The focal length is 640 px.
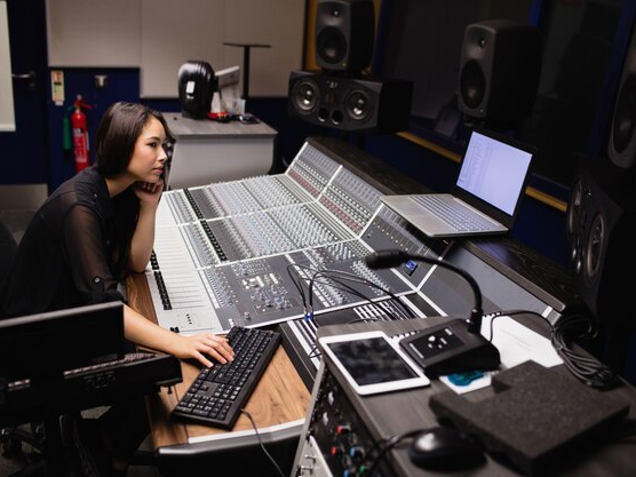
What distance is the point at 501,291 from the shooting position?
167cm

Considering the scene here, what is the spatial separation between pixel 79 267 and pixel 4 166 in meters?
3.29

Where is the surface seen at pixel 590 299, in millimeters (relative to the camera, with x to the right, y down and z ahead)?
(535, 119, 1268)

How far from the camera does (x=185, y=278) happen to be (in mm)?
2006

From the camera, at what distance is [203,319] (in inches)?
70.0

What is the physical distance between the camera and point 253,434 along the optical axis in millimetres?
1389

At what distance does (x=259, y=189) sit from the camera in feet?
8.99

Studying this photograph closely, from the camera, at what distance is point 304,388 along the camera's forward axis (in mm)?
1545

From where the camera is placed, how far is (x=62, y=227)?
175 cm

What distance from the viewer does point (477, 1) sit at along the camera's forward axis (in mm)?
3687

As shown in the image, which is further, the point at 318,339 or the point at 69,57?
the point at 69,57

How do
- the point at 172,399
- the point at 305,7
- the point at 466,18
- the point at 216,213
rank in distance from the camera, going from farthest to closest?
the point at 305,7 > the point at 466,18 > the point at 216,213 > the point at 172,399

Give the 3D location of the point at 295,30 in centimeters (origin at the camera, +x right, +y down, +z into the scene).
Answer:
(-17, -154, 474)

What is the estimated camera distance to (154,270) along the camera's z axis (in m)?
2.09

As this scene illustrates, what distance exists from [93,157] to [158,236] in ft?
8.41

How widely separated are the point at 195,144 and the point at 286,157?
1.81 metres

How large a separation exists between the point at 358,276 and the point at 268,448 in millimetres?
722

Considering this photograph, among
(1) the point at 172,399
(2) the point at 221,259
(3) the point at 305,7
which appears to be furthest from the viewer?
(3) the point at 305,7

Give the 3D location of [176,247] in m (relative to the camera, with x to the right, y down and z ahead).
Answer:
(-0.50, 0.03, 2.26)

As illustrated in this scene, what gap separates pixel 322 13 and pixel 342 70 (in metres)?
0.28

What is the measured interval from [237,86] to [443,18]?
4.55 feet

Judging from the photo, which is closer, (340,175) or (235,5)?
(340,175)

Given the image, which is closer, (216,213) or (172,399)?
(172,399)
